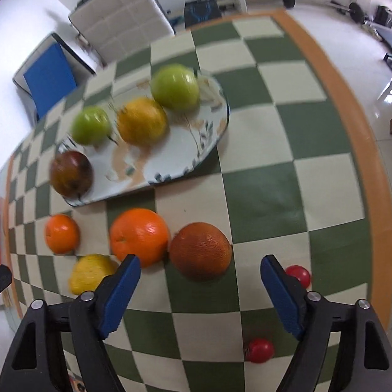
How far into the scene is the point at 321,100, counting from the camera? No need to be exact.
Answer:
From the viewpoint of this photo, the point at 321,100 is 7 inches away.
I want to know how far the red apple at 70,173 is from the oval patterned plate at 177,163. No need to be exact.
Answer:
Between the red apple at 70,173 and the oval patterned plate at 177,163, the distance is 5 inches.
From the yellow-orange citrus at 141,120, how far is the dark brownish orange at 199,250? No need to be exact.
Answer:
Taking depth into account, the yellow-orange citrus at 141,120 and the dark brownish orange at 199,250 are 6 inches apart.
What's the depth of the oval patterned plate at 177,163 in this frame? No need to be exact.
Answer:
The estimated depth of the oval patterned plate at 177,163 from the camera is 8 inches.
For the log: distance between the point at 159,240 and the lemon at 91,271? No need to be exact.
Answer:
The point at 159,240 and the lemon at 91,271 are 4 inches apart.
